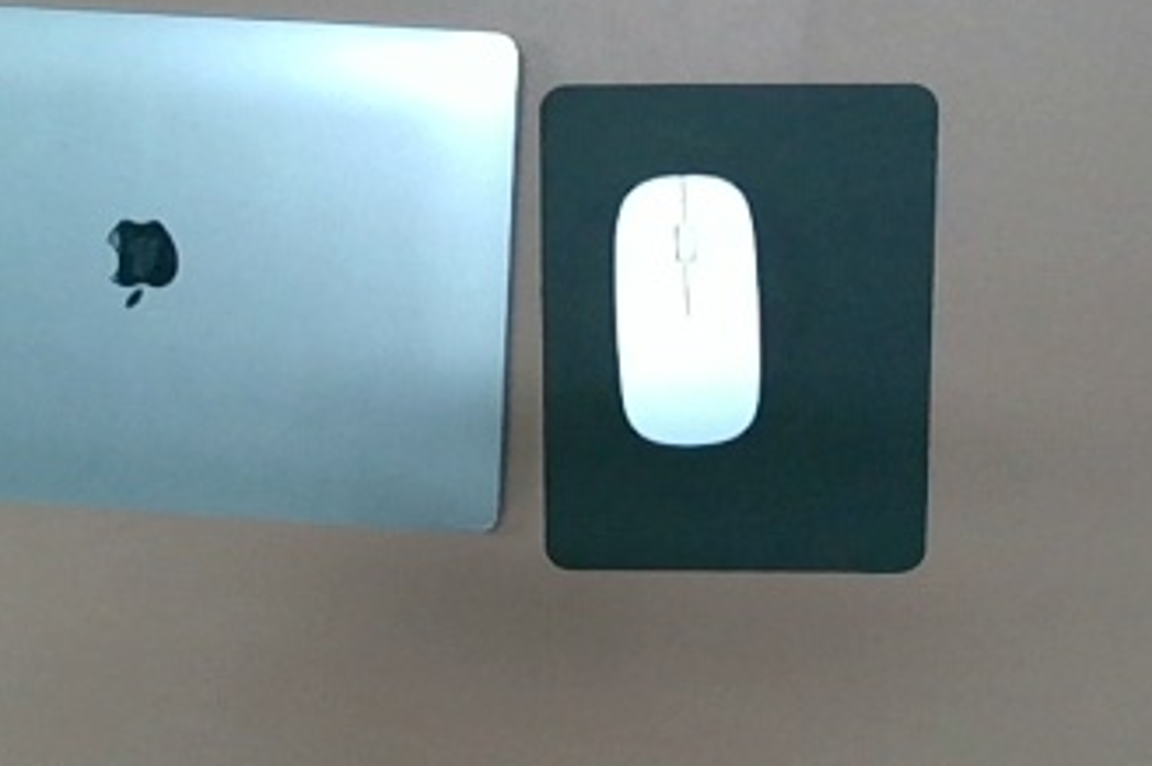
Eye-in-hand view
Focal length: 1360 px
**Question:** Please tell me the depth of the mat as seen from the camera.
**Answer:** 57.7 cm

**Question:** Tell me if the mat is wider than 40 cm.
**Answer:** no

